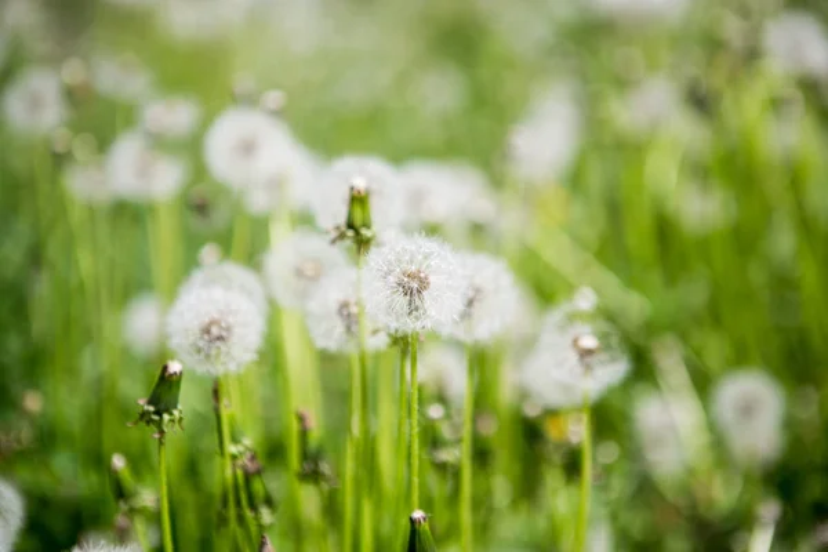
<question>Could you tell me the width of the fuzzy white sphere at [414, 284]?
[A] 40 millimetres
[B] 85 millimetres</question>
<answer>[A]</answer>
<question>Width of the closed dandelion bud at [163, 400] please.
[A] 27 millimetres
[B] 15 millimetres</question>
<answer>[B]</answer>
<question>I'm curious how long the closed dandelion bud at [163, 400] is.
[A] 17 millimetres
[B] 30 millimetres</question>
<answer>[B]</answer>
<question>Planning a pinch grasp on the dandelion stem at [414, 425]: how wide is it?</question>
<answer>3 millimetres</answer>
